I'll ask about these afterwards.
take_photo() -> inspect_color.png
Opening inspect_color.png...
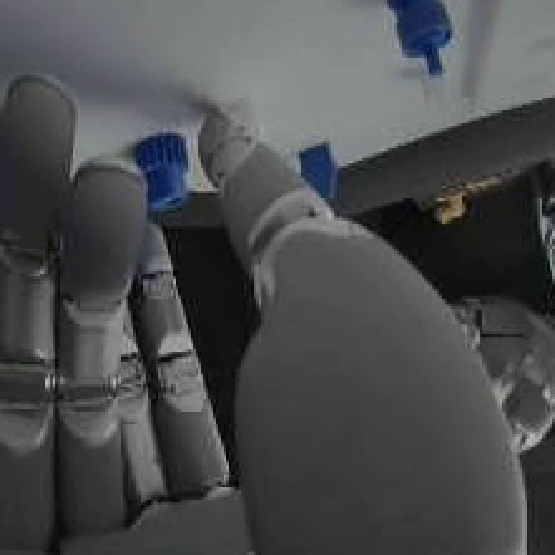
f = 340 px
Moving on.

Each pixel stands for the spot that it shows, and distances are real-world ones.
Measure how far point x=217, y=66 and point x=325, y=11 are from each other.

33 millimetres

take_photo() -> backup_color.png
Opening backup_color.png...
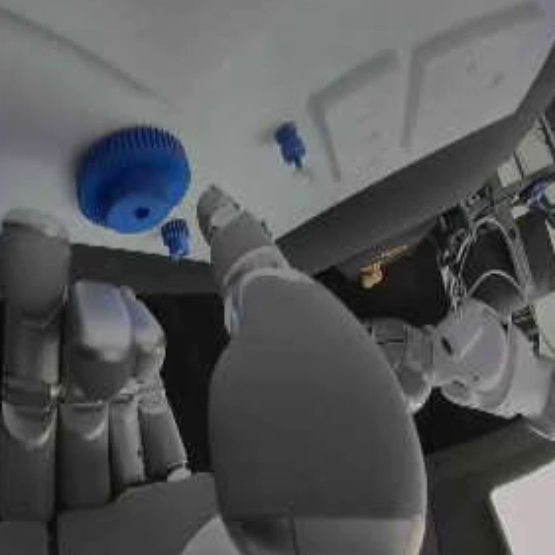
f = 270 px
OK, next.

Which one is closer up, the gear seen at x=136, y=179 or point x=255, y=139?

The gear seen at x=136, y=179

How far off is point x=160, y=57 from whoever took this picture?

78 millimetres

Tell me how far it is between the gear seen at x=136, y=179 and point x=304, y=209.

198 millimetres

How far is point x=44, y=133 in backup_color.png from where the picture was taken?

73 millimetres

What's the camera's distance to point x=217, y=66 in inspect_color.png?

92 millimetres

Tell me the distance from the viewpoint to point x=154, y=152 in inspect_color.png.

116 millimetres

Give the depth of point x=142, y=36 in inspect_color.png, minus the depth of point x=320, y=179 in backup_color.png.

-164 millimetres

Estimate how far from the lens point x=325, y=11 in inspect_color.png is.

80 millimetres

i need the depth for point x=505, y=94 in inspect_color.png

155 millimetres

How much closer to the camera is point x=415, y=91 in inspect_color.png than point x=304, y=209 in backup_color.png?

138 millimetres

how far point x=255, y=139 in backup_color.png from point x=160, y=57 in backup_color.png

77 millimetres

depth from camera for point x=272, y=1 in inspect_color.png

72 millimetres

